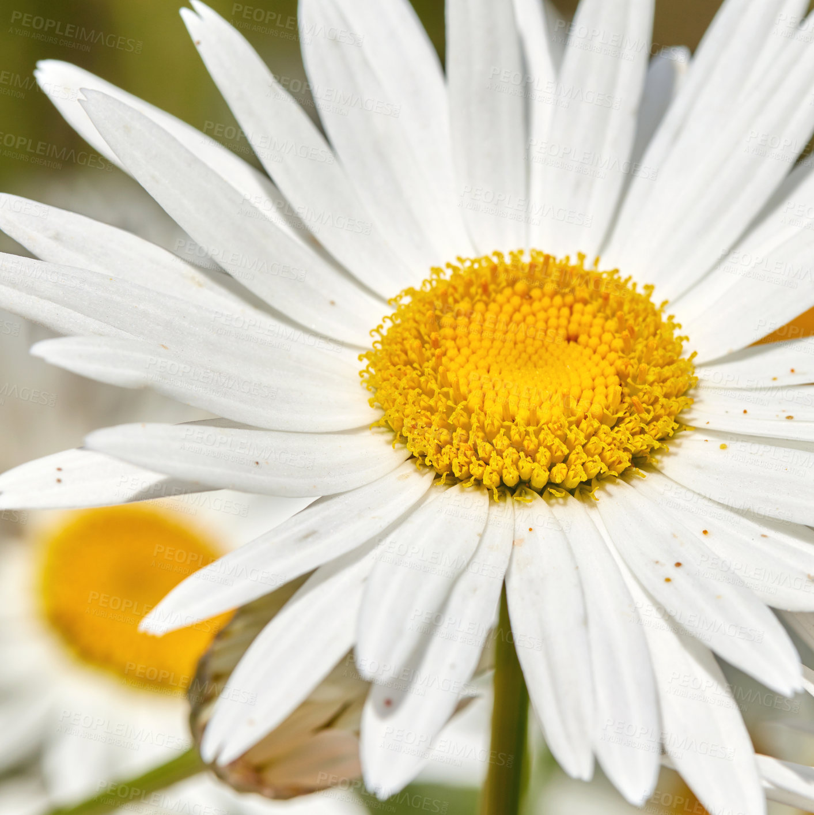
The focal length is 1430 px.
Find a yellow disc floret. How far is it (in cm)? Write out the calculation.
Pixel: (528, 372)
Edge pixels: (367, 365), (694, 380)
Size in pixels = √((694 − 367)² + (380 − 365)²) = 327 px
Actual size ≈ 2.4 cm
Depth = focal length × actual size / size in pixels = 1430 × 2.4 / 327 = 10.5 cm
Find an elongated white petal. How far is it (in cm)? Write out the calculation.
Pixel: (214, 383)
Edge pixels: (33, 346), (375, 419)
Size in pixels = √((375 − 33)² + (419 − 346)²) = 350 px
Actual size ≈ 2.3 cm
Depth = focal length × actual size / size in pixels = 1430 × 2.3 / 350 = 9.4 cm
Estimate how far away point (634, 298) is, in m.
0.111
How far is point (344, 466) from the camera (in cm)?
9.8
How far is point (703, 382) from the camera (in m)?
0.107
